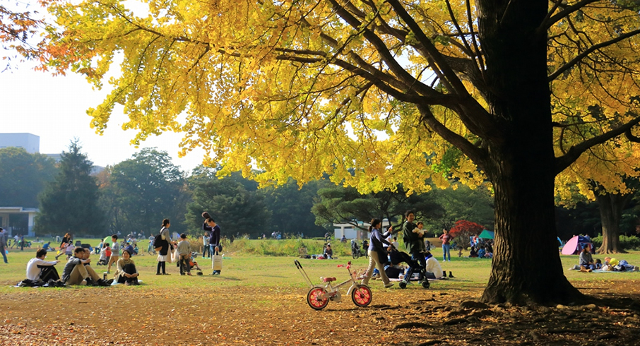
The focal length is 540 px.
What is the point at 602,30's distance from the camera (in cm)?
1137

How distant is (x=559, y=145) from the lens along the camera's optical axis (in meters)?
12.5

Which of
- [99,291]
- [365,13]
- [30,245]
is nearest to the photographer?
[365,13]

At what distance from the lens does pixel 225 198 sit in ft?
180

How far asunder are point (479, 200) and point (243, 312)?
1638 inches

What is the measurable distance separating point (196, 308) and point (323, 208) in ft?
92.2

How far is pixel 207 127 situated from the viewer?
33.6 ft

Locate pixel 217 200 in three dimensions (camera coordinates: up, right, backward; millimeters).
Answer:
(-2830, -10426, -55031)

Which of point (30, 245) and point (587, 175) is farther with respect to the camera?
point (30, 245)

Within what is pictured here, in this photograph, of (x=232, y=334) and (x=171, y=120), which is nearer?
(x=232, y=334)

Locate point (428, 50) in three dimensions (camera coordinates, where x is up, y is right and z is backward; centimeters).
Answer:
(174, 154, -773)

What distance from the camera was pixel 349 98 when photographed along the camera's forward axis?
32.5 ft

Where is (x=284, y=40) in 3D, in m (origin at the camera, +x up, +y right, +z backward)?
(1.69, -0.45, -6.93)

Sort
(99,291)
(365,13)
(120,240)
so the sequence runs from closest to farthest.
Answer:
(365,13) → (99,291) → (120,240)

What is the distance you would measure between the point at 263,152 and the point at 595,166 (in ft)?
23.9

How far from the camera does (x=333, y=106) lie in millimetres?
10900

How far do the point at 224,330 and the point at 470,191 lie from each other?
4398cm

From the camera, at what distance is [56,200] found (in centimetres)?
6922

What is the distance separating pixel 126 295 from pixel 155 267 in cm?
1081

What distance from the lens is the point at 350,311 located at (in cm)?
834

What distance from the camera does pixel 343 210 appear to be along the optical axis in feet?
115

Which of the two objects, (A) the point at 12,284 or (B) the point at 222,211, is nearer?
(A) the point at 12,284

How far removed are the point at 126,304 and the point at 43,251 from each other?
4710 mm
